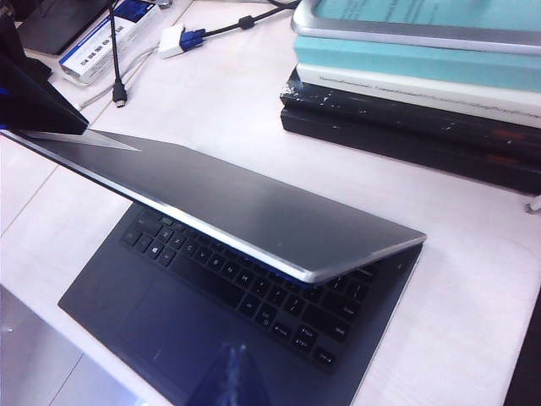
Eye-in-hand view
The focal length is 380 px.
the spot at (x=517, y=329) depth (from camera) ... 11.6 in
distance camera to the spot at (x=199, y=347) ... 13.9 in
camera-nearest of the spot at (x=428, y=41) and the spot at (x=293, y=75) ... the spot at (x=428, y=41)
